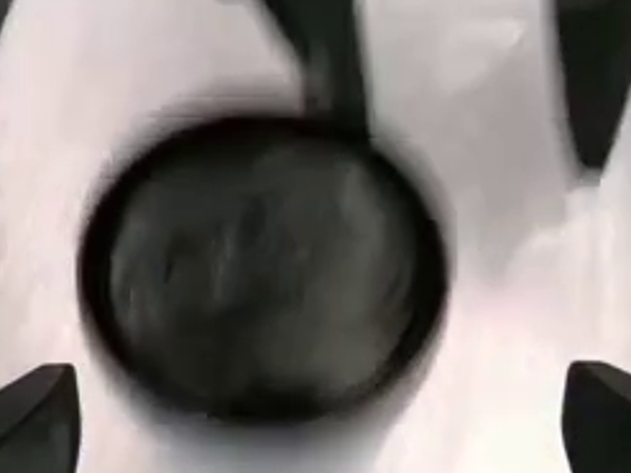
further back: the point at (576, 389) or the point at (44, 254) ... The point at (44, 254)
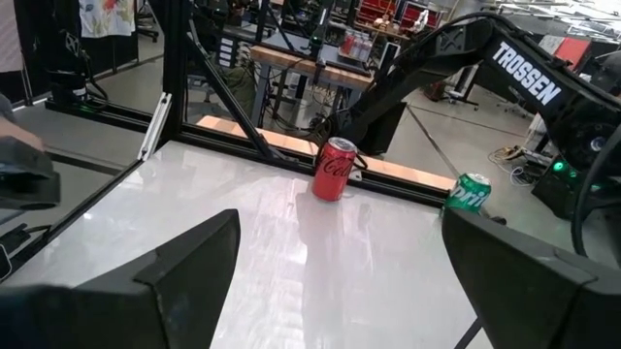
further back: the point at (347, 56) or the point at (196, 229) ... The point at (347, 56)
